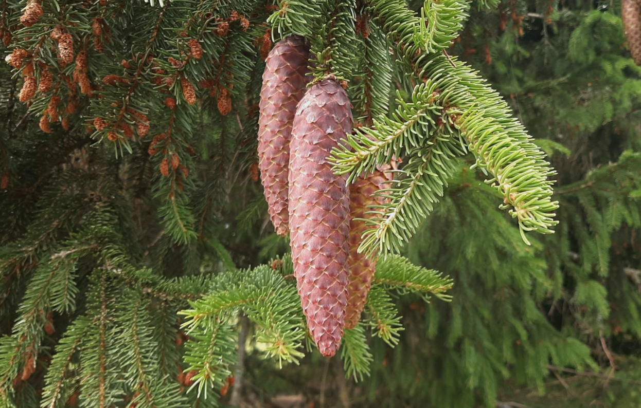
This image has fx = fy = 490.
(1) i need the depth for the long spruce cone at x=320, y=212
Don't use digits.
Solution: twenty-three centimetres
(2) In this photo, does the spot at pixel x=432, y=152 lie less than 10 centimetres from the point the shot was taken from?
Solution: no
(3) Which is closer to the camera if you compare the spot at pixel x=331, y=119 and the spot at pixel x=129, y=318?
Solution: the spot at pixel x=331, y=119
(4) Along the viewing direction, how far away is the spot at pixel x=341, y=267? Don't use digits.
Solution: twenty-three centimetres
